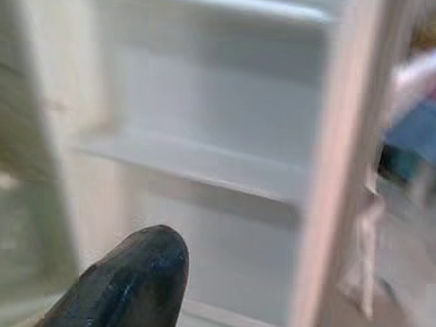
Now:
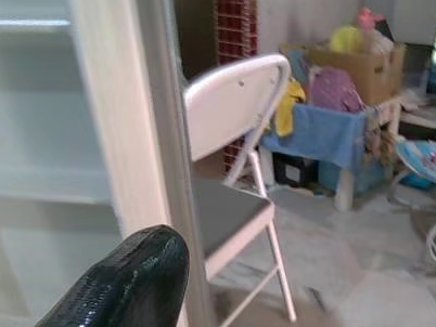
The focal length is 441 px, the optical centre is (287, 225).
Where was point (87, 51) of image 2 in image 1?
[343, 54]
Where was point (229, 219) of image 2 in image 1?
hidden
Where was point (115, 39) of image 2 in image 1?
[364, 41]
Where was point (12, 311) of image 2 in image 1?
hidden
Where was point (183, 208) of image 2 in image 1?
[352, 212]
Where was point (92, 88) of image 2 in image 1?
[334, 91]
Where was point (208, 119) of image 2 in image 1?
hidden
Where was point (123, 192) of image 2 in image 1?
[319, 195]
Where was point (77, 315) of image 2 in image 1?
on the gripper
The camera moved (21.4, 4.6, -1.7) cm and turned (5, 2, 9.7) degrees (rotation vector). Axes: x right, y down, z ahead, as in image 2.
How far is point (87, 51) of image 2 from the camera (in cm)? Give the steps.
In image 1: (343, 54)
Lens distortion: small
Without the rotation = (343, 54) rotated by (-5, -2, -9.7) degrees = (301, 92)
Shift in x = 301 − 87 = 214 px
Pixels from centre = 301 − 287 = 14 px
Depth = (focal length × move right − pixels from centre × move ahead) ÷ shift = (441 × 21.4 − 14 × (-1.7)) ÷ 214 = (9437.4 − (-23.8)) ÷ 214 = 9461.2 ÷ 214 = 44.2 cm
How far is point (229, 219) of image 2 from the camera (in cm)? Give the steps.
In image 1: hidden, so can't triangulate
Estimated depth ≈ 96.5 cm
